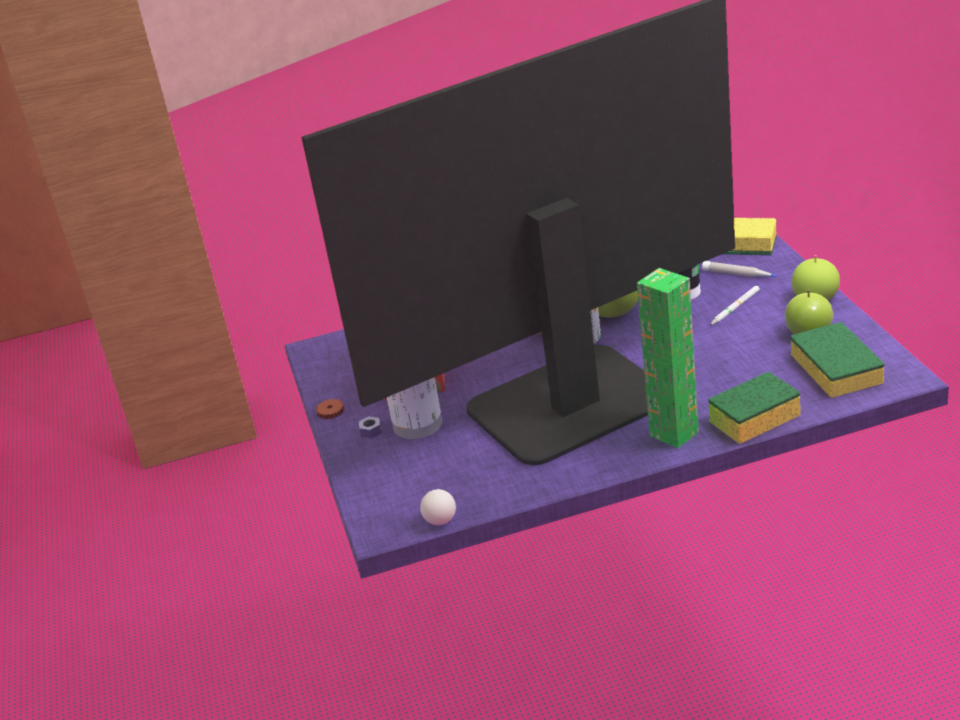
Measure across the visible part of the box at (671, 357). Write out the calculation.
Real span ≈ 5.6 cm
Edges: (643, 359), (693, 356)
Span in the image = sqrt((693 - 643)^2 + (359 - 356)^2) = 50 px
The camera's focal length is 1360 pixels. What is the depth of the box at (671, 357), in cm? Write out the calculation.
Distance = focal length * real span / span in the image = 1360 * 5.6 / 50 = 152.3 cm
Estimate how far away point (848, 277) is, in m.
3.374
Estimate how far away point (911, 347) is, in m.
3.080
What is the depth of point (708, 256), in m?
1.704
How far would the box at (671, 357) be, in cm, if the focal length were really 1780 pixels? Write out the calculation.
Distance = focal length * real span / span in the image = 1780 * 5.6 / 50 = 199.4 cm
